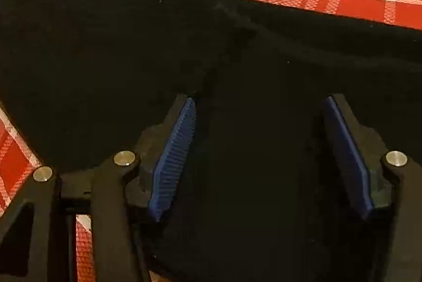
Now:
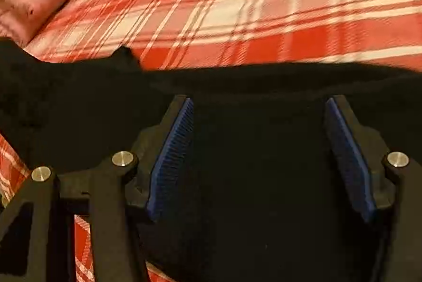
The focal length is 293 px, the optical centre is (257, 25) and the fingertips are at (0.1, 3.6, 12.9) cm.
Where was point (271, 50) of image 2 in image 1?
[371, 12]
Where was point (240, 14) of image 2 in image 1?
out of view
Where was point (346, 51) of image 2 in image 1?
out of view
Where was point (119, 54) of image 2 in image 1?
out of view
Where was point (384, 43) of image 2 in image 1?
out of view
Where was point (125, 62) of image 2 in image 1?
out of view
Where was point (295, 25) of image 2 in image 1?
out of view
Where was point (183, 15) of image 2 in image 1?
out of view
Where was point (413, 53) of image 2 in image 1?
out of view
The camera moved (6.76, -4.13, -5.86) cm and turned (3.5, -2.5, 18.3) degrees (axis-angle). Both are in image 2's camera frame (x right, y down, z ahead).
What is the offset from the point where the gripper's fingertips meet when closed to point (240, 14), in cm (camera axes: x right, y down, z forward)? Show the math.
Match in image 1: out of view, so can't triangulate
Depth by eye ≈ 30.2 cm
Right of the camera = (x − centre x) × depth / focal length = (240 − 257) × 30.2 / 293 = -1.8 cm
Down from the camera = (y − centre y) × depth / focal length = (14 − 25) × 30.2 / 293 = -1.1 cm
Offset = (right, down, depth) − fingertips = (-1.8, -1.1, 30.2) − (0.1, 3.6, 12.9) = (-1.9, -4.7, 17.3) cm
Is that point where the fingertips would close? no
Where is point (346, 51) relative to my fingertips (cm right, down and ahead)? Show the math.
Match in image 1: out of view, so can't triangulate
Depth by eye ≈ 20.0 cm
Right of the camera ≈ 6.3 cm
Down from the camera ≈ 1.8 cm
Offset = (right, down, depth) − fingertips = (6.3, 1.8, 20.0) − (0.1, 3.6, 12.9) = (6.2, -1.8, 7.1) cm
Is that point where the fingertips would close? no
